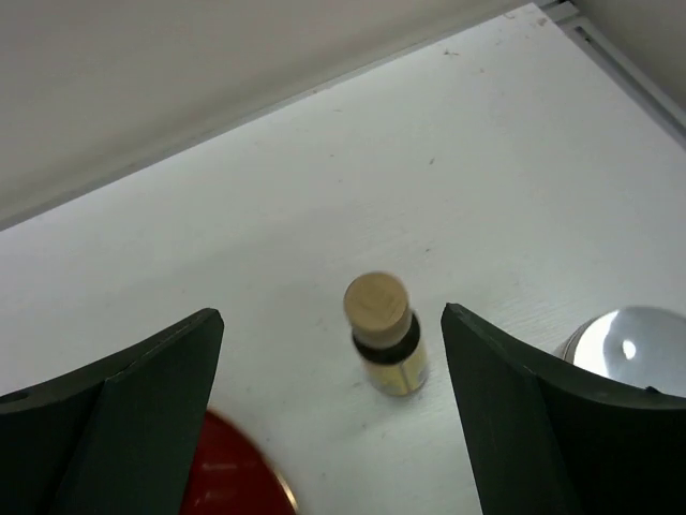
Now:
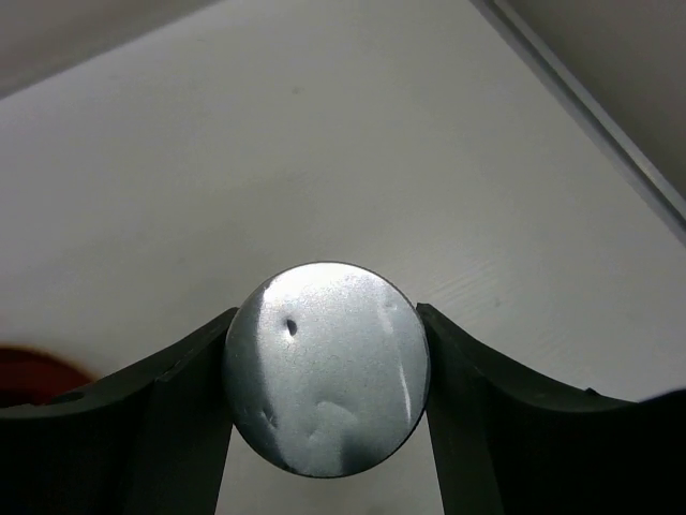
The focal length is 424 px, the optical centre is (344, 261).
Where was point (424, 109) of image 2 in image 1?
[560, 179]
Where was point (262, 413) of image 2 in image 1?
moved
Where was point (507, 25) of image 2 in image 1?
[646, 94]
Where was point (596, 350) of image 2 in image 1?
out of view
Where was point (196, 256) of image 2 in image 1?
[329, 315]
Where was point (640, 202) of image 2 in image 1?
out of view
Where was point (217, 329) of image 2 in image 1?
on the gripper
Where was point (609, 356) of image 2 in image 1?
out of view
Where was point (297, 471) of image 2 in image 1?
moved
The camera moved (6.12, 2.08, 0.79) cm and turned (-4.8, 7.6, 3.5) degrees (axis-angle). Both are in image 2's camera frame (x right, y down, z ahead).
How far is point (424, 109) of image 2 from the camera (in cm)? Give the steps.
In image 1: (560, 179)
Lens distortion: small
Corrected for the turn = (560, 179) rotated by (4.8, -7.6, -3.5) degrees = (491, 136)
Parallax in x = 491 − 424 = 67 px
Pixels from centre = 491 − 344 = 147 px
Depth = (focal length × move right − pixels from centre × move ahead) ÷ parallax = (424 × 6.12 − 147 × 0.79) ÷ 67 = (2594.88 − 116.13) ÷ 67 = 2478.75 ÷ 67 = 37.0 cm
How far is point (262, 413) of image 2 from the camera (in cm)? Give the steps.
In image 1: it moved, so can't triangulate
Estimated depth ≈ 10.5 cm
